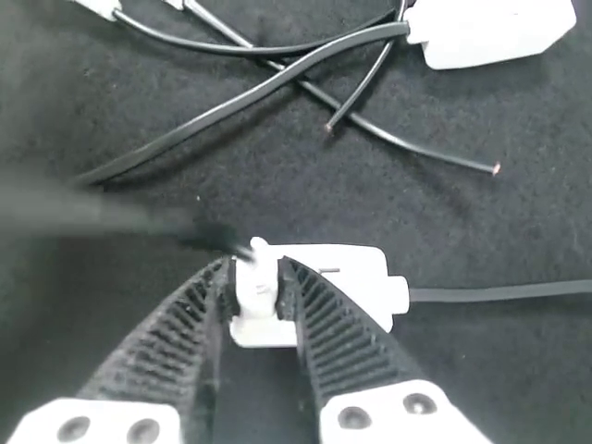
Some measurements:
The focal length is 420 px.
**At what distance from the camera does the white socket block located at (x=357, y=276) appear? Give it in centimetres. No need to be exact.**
14

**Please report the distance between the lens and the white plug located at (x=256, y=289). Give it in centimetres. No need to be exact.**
12

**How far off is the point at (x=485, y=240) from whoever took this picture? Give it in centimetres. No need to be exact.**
15

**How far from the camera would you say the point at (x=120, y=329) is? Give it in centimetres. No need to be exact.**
14

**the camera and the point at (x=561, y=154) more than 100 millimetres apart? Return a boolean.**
true

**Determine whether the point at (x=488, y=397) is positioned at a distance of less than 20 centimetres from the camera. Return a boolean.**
true

